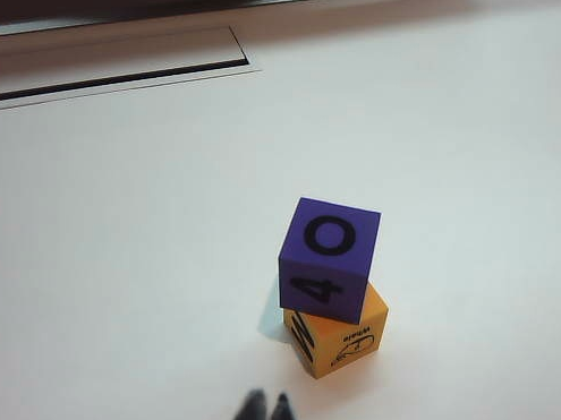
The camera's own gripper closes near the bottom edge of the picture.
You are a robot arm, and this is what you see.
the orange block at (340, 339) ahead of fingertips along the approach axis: 17.6 cm
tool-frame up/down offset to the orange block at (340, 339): Down: 14.7 cm
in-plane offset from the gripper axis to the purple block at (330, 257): Right: 1.3 cm, then down: 8.4 cm
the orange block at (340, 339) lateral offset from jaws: Right: 2.0 cm
